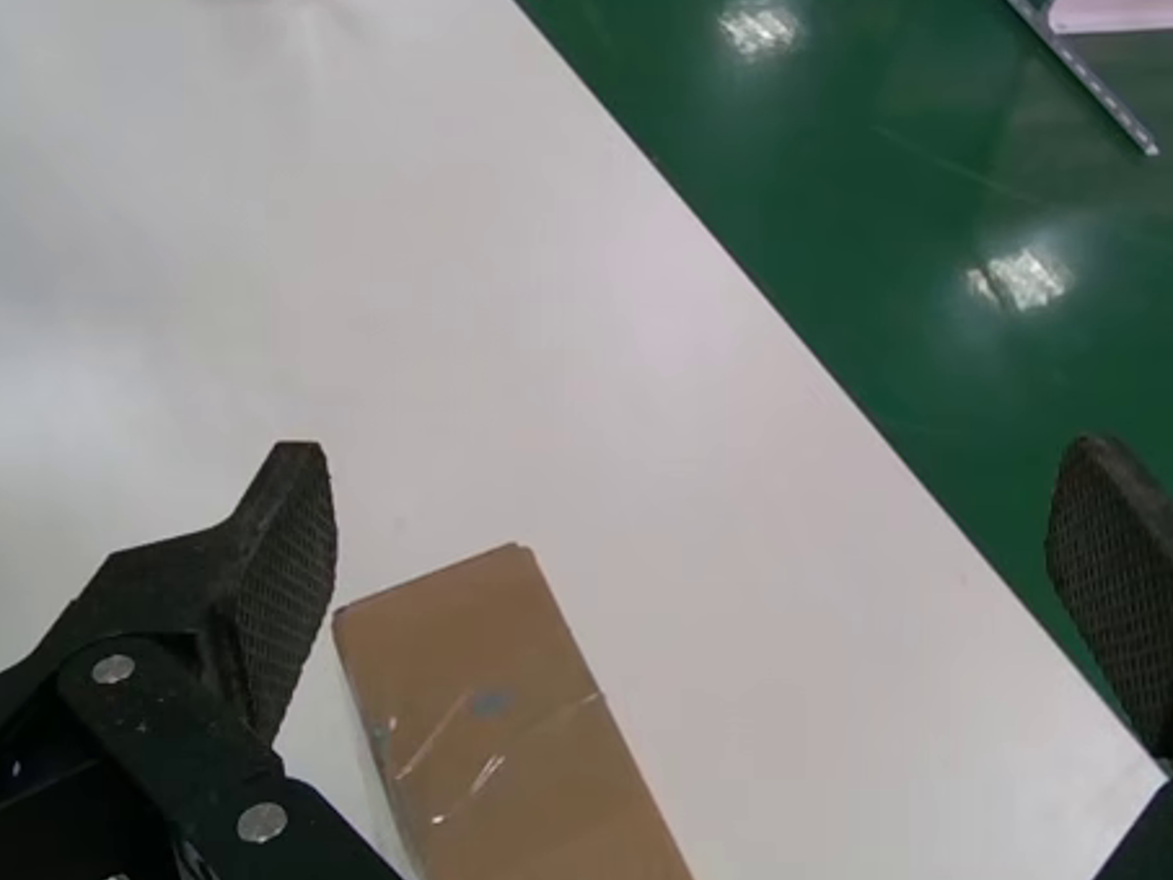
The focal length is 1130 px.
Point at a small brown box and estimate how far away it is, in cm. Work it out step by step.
Position in the image: (532, 821)
Edge pixels: (397, 820), (617, 728)
Span in pixels = √((617 - 397)² + (820 - 728)²) = 238 px
True span ≈ 4.9 cm
Depth = focal length × true span / span in pixels = 1130 × 4.9 / 238 = 23.3 cm
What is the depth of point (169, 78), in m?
0.732
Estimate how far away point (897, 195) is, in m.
1.733
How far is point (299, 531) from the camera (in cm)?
13.3
